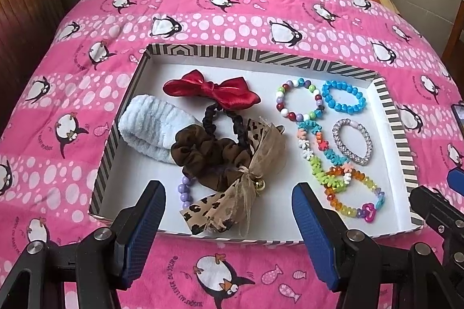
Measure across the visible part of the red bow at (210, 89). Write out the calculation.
Physical span ~ 10.5 cm
Opposite edges: (165, 82), (259, 97)
Span in pixels = sqrt((259 - 165)**2 + (97 - 82)**2) = 95 px
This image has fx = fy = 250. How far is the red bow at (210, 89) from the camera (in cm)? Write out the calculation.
Distance from the camera = focal length * physical span / span in pixels = 250 * 10.5 / 95 = 27.6 cm
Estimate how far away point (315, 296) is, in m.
0.183
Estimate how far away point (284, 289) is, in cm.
18.7
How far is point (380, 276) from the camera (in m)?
0.055
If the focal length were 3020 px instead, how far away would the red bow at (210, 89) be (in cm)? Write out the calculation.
Distance from the camera = focal length * physical span / span in pixels = 3020 * 10.5 / 95 = 333.8 cm
